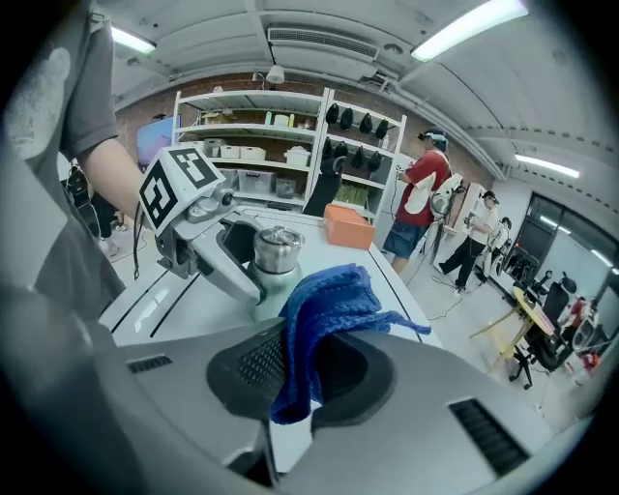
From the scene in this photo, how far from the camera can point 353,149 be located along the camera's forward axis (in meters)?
1.699

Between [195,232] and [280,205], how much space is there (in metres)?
1.905

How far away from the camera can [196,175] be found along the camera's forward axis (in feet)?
0.415

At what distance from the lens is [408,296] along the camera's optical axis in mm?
296

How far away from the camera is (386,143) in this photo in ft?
5.025

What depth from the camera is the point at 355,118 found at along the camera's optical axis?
1.524 metres

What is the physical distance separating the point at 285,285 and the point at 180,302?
199 millimetres

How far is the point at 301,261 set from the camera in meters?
0.361

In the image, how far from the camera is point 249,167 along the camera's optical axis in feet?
6.313

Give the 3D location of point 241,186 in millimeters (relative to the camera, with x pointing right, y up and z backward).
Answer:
(-877, 794, -1737)

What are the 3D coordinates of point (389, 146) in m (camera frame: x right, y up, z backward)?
(1.110, 1.375, -1.621)

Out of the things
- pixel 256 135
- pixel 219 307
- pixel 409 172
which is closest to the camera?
pixel 219 307

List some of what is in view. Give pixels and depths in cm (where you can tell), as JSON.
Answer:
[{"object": "cloth", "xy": [325, 304]}, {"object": "bottle", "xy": [275, 254], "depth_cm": 14.1}]

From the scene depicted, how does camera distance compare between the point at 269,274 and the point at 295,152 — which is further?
the point at 295,152

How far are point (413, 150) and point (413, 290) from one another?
8.070 feet

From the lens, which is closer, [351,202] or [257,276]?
[257,276]

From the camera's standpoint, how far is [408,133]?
192.6cm

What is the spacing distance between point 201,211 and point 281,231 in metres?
0.092
